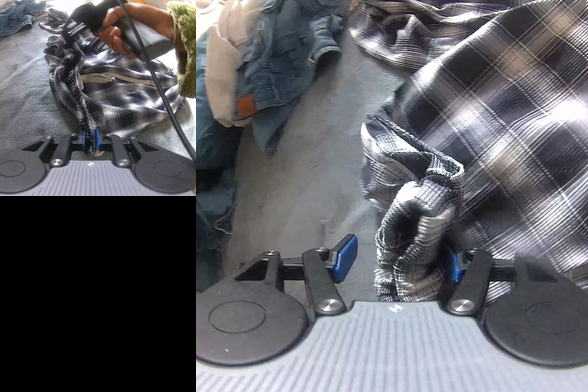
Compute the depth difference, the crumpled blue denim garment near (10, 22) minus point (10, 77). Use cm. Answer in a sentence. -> From the viewpoint, the crumpled blue denim garment near (10, 22) is farther than point (10, 77) by approximately 6.0 centimeters.
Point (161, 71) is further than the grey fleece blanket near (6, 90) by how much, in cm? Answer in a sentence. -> Measured from the camera, point (161, 71) sits behind the grey fleece blanket near (6, 90) by 14.4 centimeters.
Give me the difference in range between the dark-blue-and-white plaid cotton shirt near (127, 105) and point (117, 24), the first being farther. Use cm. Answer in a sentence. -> The dark-blue-and-white plaid cotton shirt near (127, 105) is farther from the camera than point (117, 24) by 9.4 centimeters.
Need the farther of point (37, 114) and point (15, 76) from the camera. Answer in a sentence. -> Of point (37, 114) and point (15, 76), the one farther from the camera is point (15, 76).
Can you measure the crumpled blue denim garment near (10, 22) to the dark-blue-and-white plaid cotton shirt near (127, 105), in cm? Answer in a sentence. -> The direct distance between the crumpled blue denim garment near (10, 22) and the dark-blue-and-white plaid cotton shirt near (127, 105) works out to 54.2 centimeters.
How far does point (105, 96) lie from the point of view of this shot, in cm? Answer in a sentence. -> The camera sees point (105, 96) at a depth of 25.2 centimeters.
